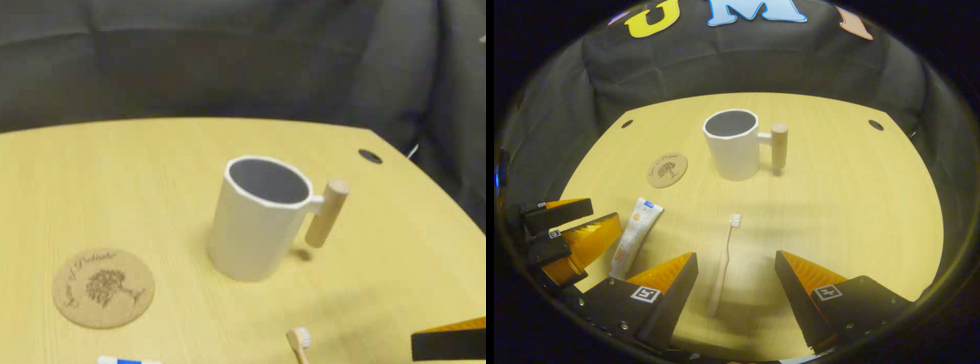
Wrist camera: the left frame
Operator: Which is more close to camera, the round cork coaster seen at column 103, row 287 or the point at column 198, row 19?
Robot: the round cork coaster seen at column 103, row 287
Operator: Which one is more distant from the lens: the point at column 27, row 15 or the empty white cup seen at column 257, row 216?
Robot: the point at column 27, row 15
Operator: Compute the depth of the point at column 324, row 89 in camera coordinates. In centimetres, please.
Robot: 85.3 centimetres
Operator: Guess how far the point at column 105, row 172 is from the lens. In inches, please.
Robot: 17.0 inches
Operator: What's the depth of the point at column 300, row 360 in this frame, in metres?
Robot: 0.254 metres
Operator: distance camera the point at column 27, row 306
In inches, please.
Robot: 8.8 inches
